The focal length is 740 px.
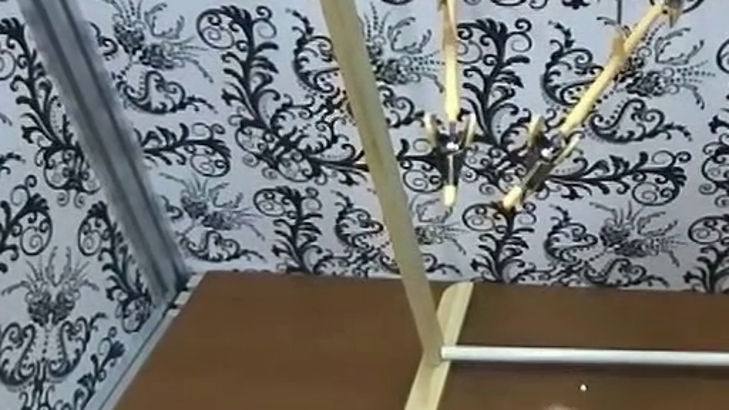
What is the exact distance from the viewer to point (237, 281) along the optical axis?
0.937 meters

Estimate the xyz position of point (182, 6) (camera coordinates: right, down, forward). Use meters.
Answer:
(-0.159, -0.178, 0.753)

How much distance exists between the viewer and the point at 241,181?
862mm

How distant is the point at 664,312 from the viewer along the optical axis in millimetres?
750

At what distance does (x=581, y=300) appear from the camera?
0.791 meters

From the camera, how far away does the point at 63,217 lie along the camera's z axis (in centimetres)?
82.6

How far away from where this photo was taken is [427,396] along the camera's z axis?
0.700 m

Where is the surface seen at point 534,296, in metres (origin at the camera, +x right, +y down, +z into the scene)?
(0.190, 0.102, 0.815)

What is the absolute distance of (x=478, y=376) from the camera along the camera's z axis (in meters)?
0.735

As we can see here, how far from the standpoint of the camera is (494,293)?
0.826 meters

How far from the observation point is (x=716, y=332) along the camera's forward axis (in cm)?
71.4
